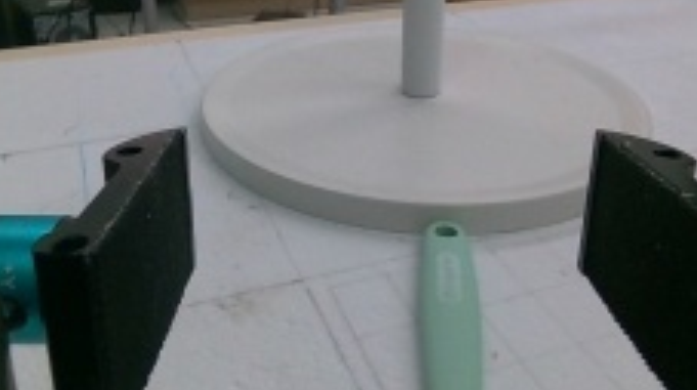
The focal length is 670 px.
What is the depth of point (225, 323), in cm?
19.7
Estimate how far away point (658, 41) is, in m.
0.429
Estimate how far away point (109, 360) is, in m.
0.073
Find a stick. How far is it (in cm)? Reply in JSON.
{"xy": [459, 363], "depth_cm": 17.7}
